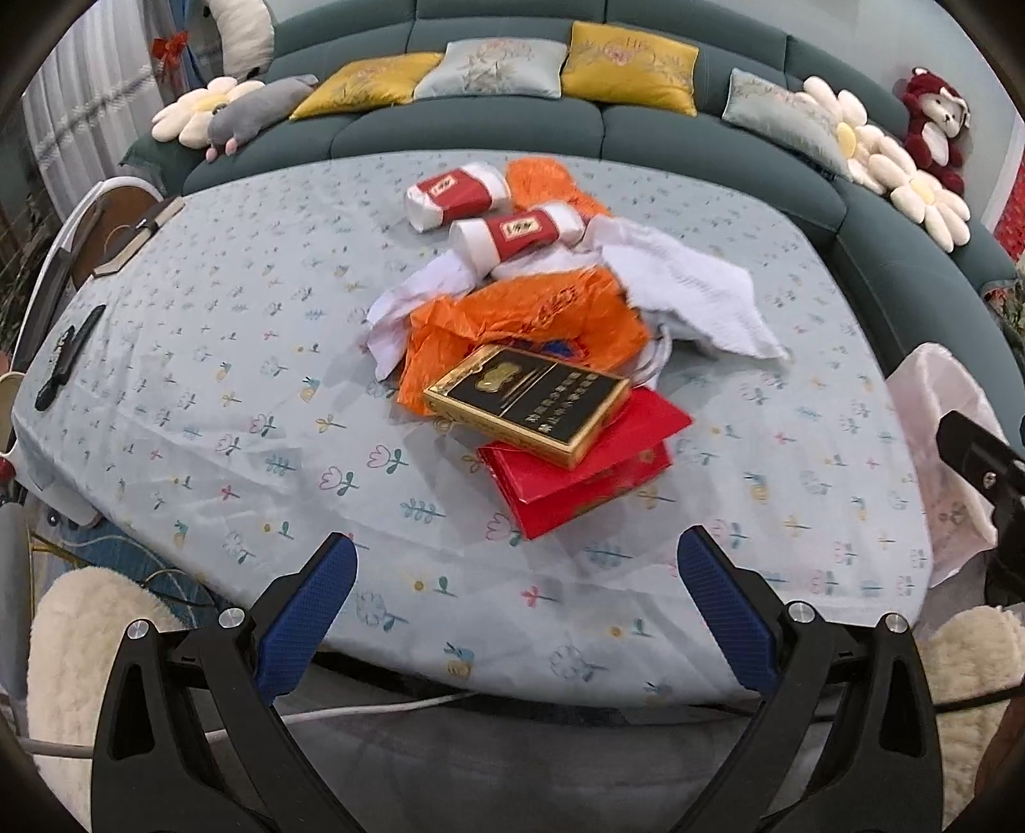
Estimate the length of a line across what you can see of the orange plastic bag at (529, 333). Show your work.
Physical size ≈ 13.9 cm
Edges: (403, 361), (635, 310)
Size in the image = sqrt((635 - 403)^2 + (361 - 310)^2) = 238 px
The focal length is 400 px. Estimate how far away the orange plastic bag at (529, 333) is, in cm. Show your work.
Depth = focal length * physical size / size in the image = 400 * 13.9 / 238 = 23.4 cm
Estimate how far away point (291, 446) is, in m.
0.217
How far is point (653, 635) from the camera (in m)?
0.162
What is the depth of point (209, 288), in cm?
31.8
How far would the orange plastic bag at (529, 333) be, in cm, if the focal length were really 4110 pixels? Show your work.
Depth = focal length * physical size / size in the image = 4110 * 13.9 / 238 = 240.0 cm
